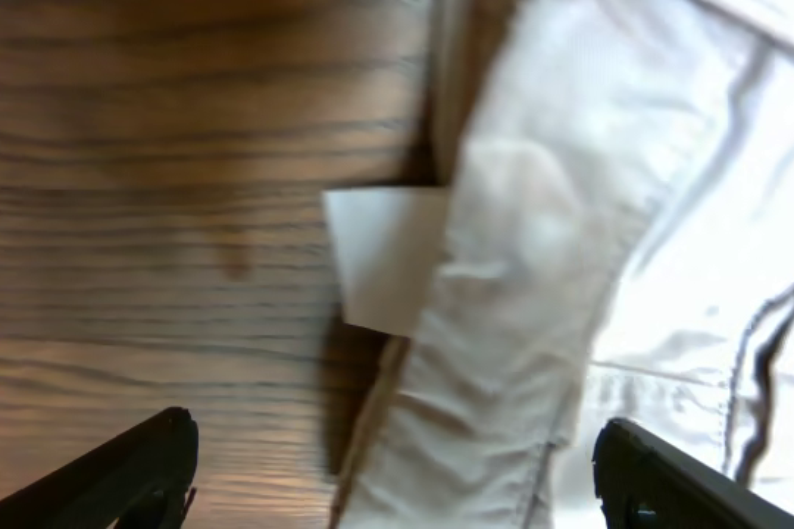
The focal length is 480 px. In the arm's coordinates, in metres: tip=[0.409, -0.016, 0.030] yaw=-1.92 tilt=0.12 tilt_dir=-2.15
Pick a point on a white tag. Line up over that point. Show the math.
White tag: at (385, 257)
Going straight down, the gripper lands at: (381, 329)
Offset right in the image ≈ 0.002 m
Offset up in the image ≈ 0.021 m
Image right, in the arm's axes = (cos(yaw), sin(yaw)) = (cos(-1.92), sin(-1.92)) = (-0.342, -0.940)
Image up, in the arm's axes = (-sin(yaw), cos(yaw)) = (0.940, -0.342)
Move = offset right × image right + offset up × image up = 0.002 × (-0.342, -0.940) + 0.021 × (0.940, -0.342) = (0.019, -0.009) m
New position = tip + move = (0.409, -0.016) + (0.019, -0.009) = (0.428, -0.025) m
Distance to move = √(0.019² + (-0.009)²) = 0.021 m
Lined up already (within 0.02 m)? 0.021 ≥ 0.02, so no
